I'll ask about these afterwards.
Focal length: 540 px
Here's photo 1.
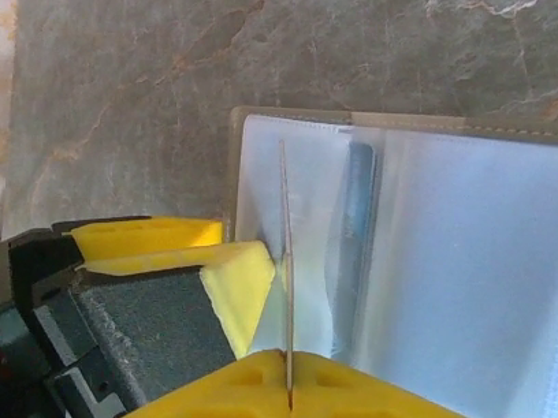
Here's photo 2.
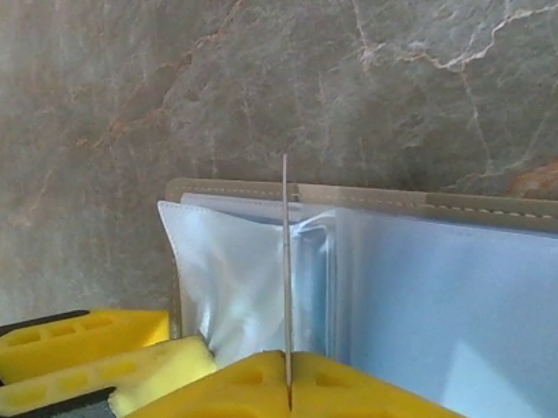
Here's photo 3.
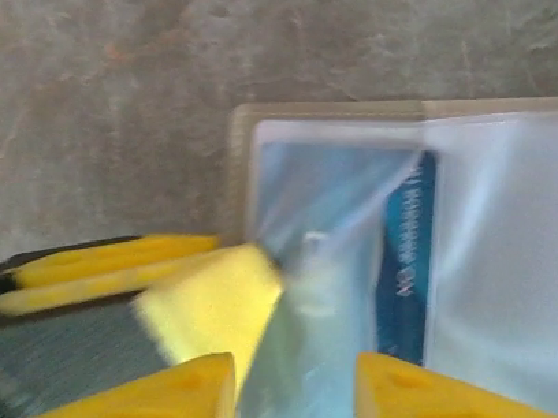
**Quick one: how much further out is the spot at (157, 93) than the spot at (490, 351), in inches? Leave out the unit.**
3.3

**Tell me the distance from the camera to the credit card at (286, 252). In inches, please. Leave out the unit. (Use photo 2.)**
5.4

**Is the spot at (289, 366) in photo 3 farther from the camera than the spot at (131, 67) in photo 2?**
no

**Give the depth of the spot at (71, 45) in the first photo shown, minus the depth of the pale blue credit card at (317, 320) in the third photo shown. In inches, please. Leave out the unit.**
9.9

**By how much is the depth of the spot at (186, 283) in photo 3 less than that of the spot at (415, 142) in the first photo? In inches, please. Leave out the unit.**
1.2

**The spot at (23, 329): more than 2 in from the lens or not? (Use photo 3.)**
yes

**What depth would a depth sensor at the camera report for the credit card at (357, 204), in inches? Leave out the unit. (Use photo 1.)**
6.5

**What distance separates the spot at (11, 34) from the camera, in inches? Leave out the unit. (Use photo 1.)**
23.3

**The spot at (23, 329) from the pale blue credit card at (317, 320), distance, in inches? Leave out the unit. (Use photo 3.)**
2.7

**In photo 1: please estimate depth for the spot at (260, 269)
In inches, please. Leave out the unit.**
7.3

